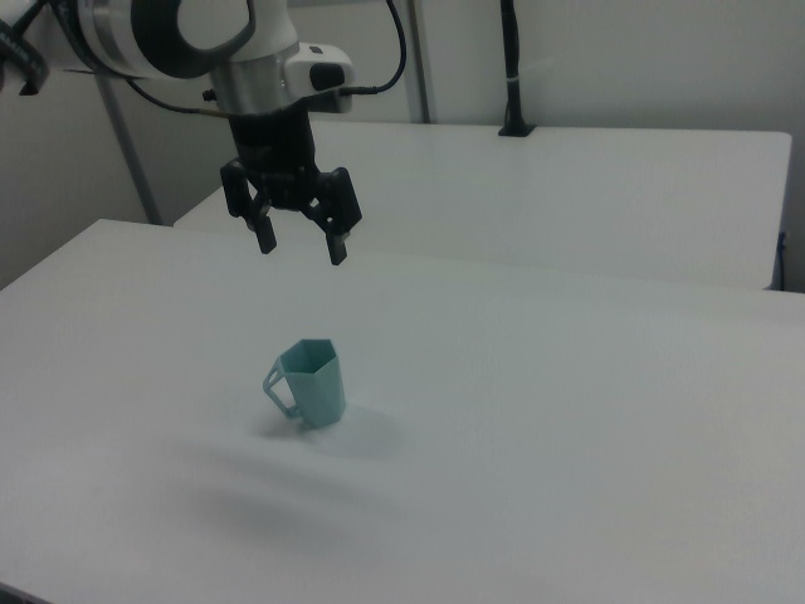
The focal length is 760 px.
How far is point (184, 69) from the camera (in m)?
0.592
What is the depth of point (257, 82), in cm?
66.8
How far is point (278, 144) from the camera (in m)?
0.707
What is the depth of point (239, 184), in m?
0.795
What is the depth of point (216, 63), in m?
0.615
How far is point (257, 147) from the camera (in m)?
0.710
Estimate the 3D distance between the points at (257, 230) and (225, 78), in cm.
18.6
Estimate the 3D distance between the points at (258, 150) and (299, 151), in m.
0.039
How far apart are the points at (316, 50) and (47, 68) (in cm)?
23.2
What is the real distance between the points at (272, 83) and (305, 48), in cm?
6.3
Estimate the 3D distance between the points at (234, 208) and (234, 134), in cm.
10.8
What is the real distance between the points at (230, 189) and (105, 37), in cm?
23.1
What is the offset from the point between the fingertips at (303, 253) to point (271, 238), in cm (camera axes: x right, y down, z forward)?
-3.8, -1.7, 1.6
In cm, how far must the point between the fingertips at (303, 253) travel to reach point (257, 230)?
5.5
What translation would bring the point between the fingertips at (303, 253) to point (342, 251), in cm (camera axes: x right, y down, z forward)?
4.4, 0.0, -3.7
